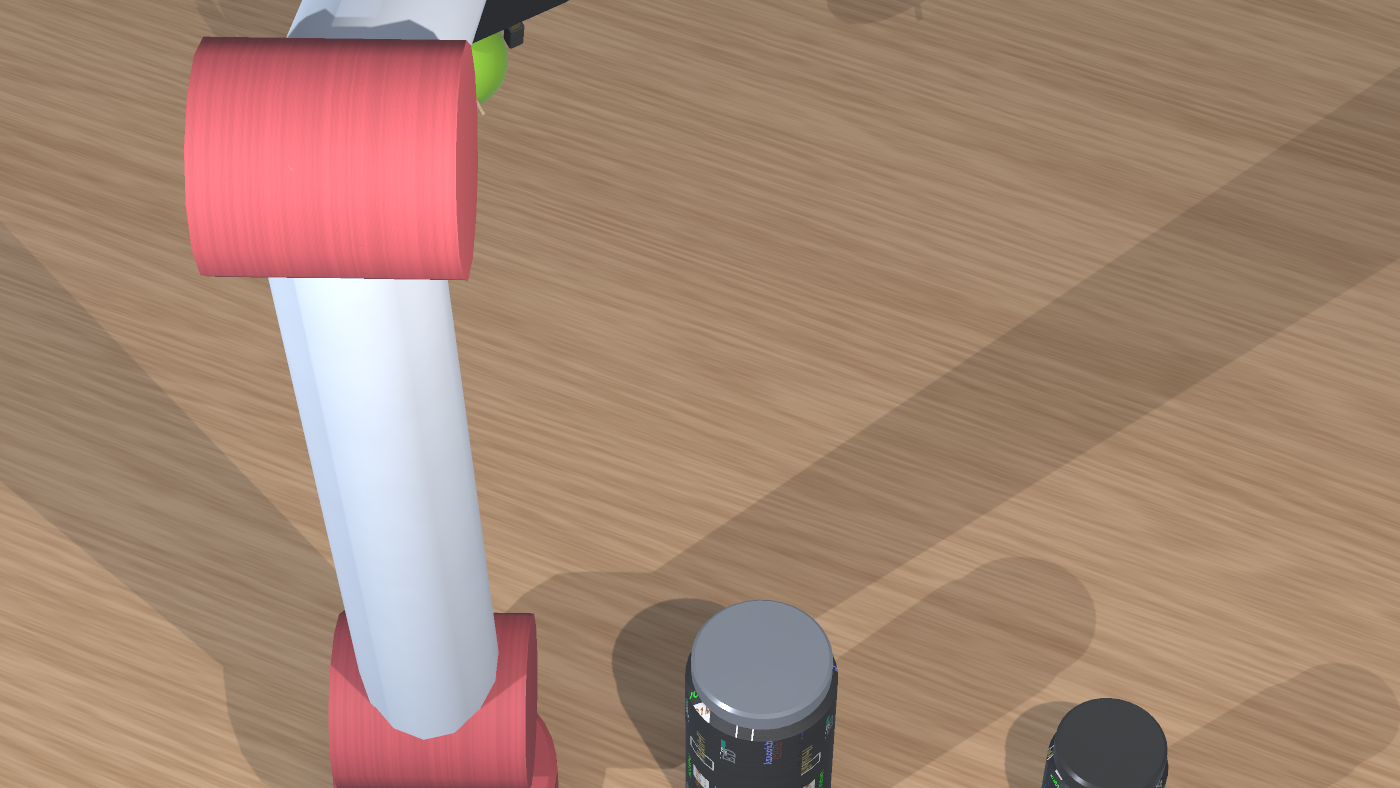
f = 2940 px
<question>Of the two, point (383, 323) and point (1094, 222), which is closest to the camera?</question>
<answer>point (383, 323)</answer>
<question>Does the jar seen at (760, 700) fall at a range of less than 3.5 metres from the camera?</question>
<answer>yep</answer>
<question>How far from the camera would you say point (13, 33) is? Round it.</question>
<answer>2.2 metres</answer>
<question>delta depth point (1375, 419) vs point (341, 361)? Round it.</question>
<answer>0.6 metres</answer>
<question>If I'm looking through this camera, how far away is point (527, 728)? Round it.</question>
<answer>1.6 metres</answer>
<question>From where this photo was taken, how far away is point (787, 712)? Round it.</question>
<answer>1.6 metres</answer>
